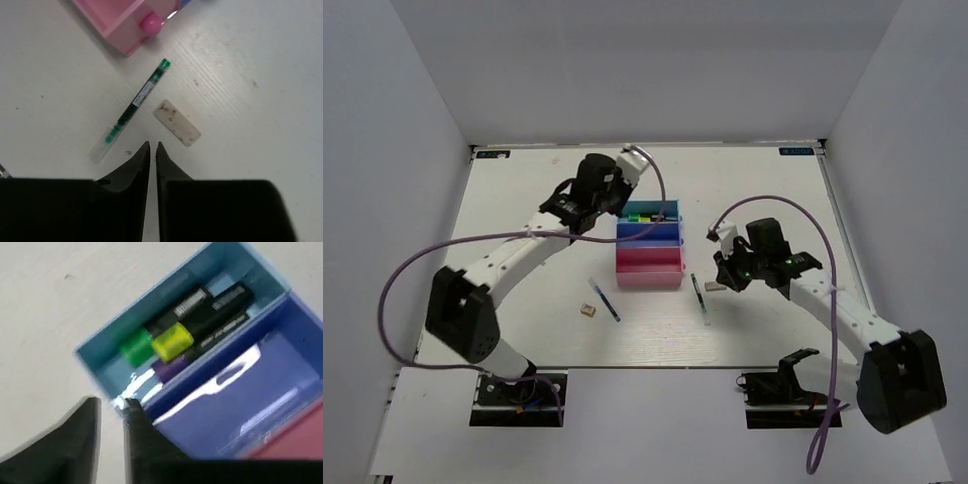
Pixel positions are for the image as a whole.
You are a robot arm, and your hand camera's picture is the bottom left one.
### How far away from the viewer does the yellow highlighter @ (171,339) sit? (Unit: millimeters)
About 320 millimeters.

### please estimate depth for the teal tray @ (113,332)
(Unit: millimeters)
About 310 millimeters.

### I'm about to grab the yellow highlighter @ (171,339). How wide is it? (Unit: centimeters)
About 2.6 centimeters.

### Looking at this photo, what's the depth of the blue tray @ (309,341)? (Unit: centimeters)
About 28.5 centimeters.

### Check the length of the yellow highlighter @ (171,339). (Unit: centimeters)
About 10.3 centimeters.

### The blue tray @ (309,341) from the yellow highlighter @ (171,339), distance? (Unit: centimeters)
About 11.4 centimeters.

